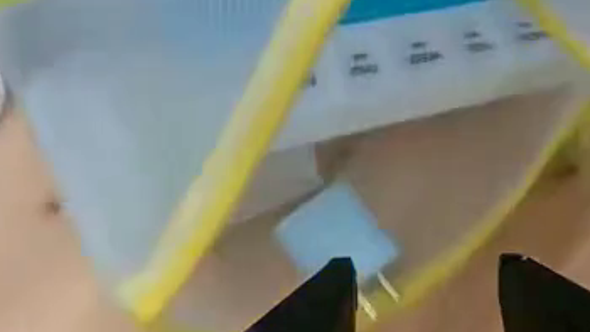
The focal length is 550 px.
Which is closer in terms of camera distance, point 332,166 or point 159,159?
point 159,159

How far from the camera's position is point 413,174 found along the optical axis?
0.888 feet

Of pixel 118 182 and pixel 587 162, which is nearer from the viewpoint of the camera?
pixel 118 182

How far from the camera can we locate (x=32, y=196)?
0.285 metres

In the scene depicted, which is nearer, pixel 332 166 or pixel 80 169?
pixel 80 169

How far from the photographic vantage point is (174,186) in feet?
0.591

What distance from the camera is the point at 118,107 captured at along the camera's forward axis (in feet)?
0.661

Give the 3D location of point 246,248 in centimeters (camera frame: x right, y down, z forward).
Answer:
(-2.2, 4.0, 26.8)

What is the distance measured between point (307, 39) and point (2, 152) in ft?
0.703

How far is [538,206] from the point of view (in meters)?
0.260

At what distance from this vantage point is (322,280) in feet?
0.302

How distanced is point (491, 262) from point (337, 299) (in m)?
0.193

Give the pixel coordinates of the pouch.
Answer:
[346,81]

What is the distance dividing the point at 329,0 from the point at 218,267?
163 mm

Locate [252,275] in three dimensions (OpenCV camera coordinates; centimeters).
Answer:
(-1.9, 5.2, 26.4)

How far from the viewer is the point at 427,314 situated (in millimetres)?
249

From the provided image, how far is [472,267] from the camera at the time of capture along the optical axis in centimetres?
25.4

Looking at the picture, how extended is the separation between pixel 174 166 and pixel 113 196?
24 millimetres
